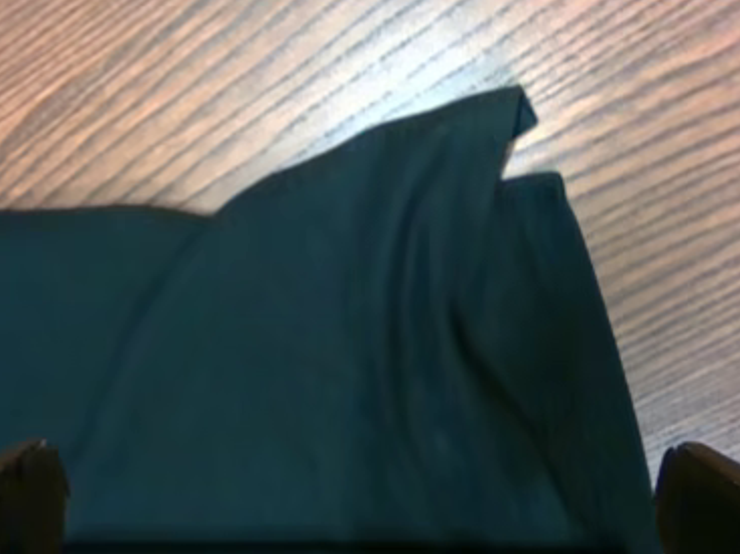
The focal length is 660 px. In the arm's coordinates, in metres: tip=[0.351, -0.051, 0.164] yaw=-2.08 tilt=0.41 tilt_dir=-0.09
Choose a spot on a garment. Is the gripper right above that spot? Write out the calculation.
Garment: at (309, 369)
Where the gripper would land: (434, 300)
Offset right in the picture ~ -0.051 m
Offset up in the picture ~ -0.031 m
Picture right, in the arm's axes = (cos(yaw), sin(yaw)) = (cos(-2.08), sin(-2.08)) = (-0.487, -0.873)
Picture up, in the arm's axes = (-sin(yaw), cos(yaw)) = (0.873, -0.487)
Move = offset right * picture right + offset up * picture up = -0.051 * (-0.487, -0.873) + (-0.031) * (0.873, -0.487) = (-0.002, 0.060) m
Target = tip + move = (0.351, -0.051) + (-0.002, 0.060) = (0.349, 0.009) m
Length of the move = sqrt((-0.002)**2 + 0.060**2) = 0.060 m
Lined up (within 0.02 m)? 0.060 >= 0.02, so no
